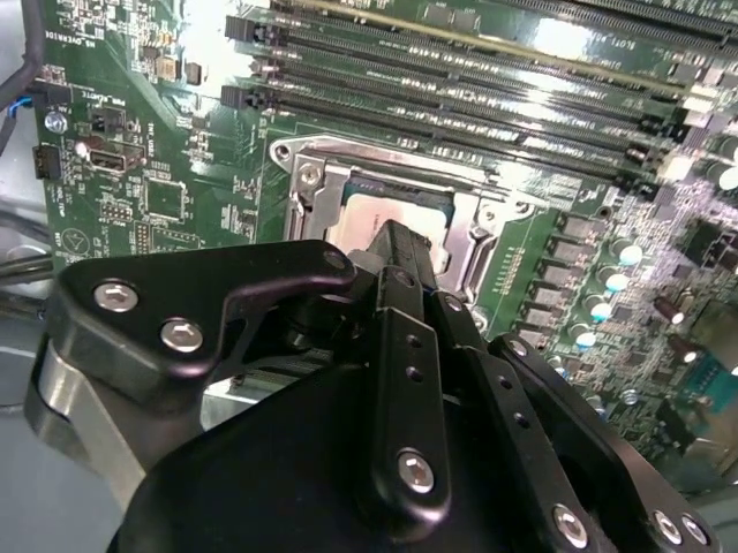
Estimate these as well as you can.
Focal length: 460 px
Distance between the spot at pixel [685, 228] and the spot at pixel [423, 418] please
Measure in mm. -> 162 millimetres
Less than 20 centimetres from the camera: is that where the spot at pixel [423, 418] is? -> Yep
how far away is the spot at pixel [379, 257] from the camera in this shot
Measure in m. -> 0.142 metres
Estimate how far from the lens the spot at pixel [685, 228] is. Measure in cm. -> 17.8 centimetres
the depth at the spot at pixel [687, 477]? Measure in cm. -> 21.0 centimetres
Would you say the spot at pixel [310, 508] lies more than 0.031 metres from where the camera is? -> Yep
